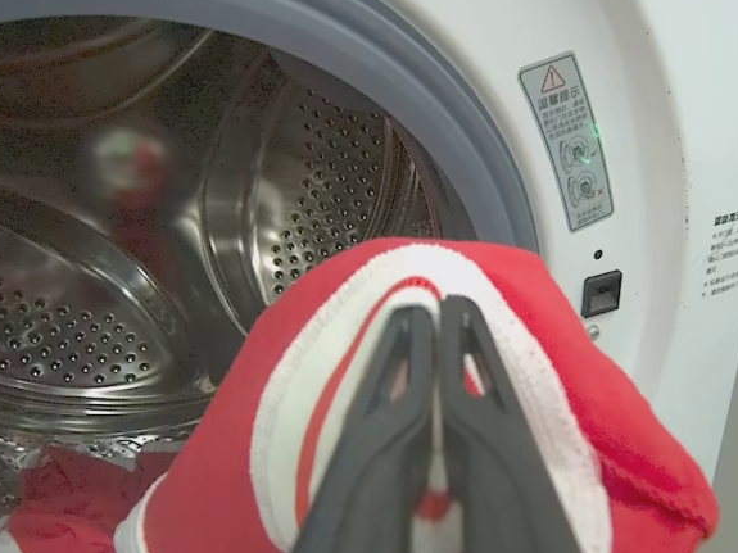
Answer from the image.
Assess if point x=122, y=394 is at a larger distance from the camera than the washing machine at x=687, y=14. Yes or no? Yes
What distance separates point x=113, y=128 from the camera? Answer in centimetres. I'd say 47.0 cm.
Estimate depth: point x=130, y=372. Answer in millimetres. 563 mm, roughly.
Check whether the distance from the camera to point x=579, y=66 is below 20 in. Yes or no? Yes
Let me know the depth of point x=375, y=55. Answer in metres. 0.192 m, roughly.
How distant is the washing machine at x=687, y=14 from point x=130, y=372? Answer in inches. I'd say 19.9 in.
